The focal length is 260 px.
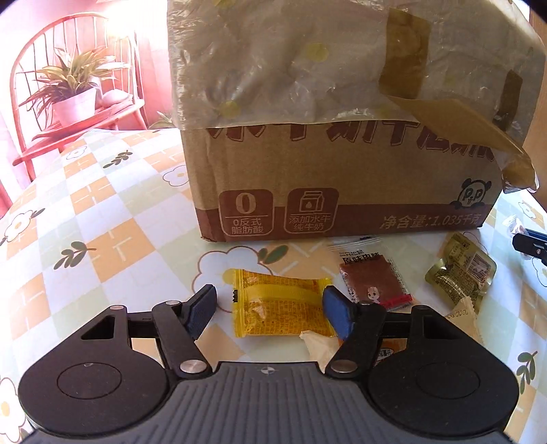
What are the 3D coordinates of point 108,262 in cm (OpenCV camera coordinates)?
(-13.5, 2.6, 18.4)

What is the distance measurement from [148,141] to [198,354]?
0.365 metres

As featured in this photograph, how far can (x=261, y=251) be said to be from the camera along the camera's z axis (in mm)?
197

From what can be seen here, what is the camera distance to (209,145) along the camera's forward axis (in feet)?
0.442

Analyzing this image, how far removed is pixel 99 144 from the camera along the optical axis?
1.155 feet

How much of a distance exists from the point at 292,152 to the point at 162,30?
0.785 m

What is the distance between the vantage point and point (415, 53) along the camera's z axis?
0.096m

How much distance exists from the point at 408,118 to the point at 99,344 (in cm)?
18.0

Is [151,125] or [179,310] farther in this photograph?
[151,125]

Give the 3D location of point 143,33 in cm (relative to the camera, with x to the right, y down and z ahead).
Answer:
(-37.2, -58.8, 52.2)

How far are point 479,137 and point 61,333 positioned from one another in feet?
0.981

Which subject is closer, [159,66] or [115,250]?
[115,250]

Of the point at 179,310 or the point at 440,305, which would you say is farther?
the point at 440,305

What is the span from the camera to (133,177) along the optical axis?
0.886 ft

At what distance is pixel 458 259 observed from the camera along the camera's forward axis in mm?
184

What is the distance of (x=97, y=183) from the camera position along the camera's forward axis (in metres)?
0.263

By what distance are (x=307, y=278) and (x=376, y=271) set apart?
2.16 inches

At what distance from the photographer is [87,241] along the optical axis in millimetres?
198

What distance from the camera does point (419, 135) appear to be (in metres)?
0.134

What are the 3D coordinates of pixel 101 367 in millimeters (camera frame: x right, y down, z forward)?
(-46, 37, 51)

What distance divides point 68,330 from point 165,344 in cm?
14.0

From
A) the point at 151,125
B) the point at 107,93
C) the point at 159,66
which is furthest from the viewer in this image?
the point at 151,125

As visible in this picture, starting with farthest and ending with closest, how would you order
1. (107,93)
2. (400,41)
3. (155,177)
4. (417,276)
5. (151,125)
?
(151,125), (107,93), (155,177), (417,276), (400,41)
